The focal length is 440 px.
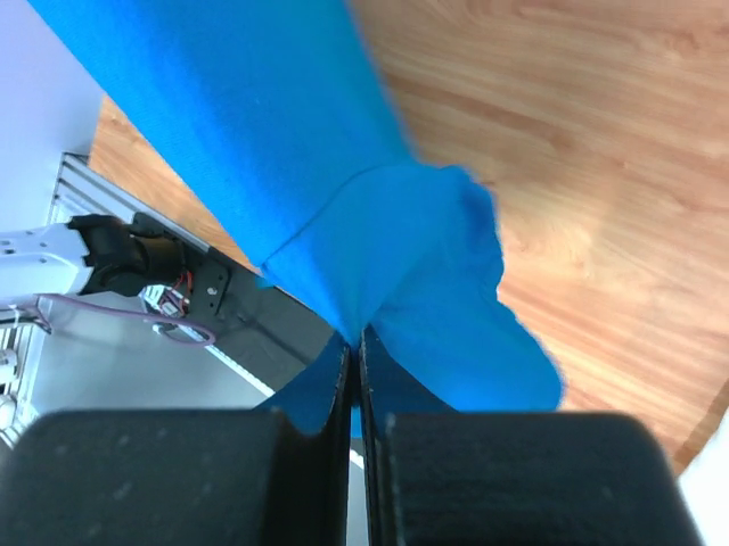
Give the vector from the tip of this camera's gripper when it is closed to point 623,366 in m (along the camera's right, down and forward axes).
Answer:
(0.226, 0.061, 0.223)

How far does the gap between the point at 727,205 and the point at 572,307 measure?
136mm

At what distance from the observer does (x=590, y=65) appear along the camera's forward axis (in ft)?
1.211

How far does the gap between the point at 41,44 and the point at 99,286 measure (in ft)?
1.312

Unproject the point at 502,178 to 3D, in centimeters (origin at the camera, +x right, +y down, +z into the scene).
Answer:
(13.3, -8.7, 40.9)

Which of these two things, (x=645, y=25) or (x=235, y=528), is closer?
(x=235, y=528)

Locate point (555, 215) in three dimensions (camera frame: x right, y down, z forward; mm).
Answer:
(174, -49, 390)

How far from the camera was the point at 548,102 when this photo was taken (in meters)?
0.387

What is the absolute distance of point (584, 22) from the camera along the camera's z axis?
37.0 centimetres

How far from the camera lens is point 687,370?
1.151ft

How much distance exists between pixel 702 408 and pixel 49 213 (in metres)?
0.920

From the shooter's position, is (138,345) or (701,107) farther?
(138,345)

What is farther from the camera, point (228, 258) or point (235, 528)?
point (228, 258)

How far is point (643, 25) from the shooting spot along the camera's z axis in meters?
0.350

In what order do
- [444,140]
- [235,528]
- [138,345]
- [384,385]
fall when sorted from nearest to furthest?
[235,528], [384,385], [444,140], [138,345]

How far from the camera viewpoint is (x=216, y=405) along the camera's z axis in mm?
595

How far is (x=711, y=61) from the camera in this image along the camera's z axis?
1.090 ft

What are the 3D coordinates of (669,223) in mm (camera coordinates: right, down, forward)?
(249, -38, 351)

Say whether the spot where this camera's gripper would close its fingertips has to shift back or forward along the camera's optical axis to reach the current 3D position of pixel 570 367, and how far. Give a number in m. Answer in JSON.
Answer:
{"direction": "forward", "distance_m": 0.244}

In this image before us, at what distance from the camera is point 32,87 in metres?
0.638

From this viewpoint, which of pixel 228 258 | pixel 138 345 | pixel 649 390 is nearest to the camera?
pixel 649 390

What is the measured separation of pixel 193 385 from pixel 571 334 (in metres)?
0.488

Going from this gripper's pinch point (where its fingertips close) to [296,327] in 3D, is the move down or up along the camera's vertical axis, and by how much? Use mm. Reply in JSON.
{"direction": "down", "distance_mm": 46}

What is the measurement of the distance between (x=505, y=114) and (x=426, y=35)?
0.116 m

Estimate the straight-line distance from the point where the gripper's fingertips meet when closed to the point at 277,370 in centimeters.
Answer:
41.6

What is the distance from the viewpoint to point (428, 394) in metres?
0.082

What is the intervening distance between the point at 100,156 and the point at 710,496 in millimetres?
834
